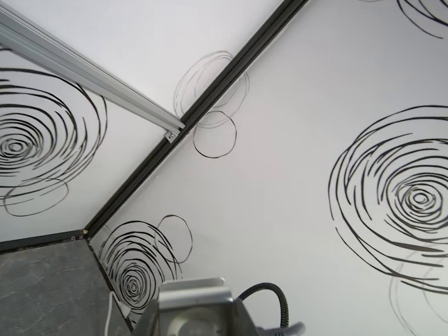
What planar move lines the claw up with the grey plug at <283, 335>, no forward motion?
(A) left 45 mm; up 32 mm
(B) right 45 mm; up 32 mm
(C) right 45 mm; down 32 mm
(D) left 45 mm; down 32 mm
(C)
Is the grey plug at <283, 335> beyond where the jaws end up after a 20 mm advance along their pointing direction?
(A) No
(B) Yes
(A)
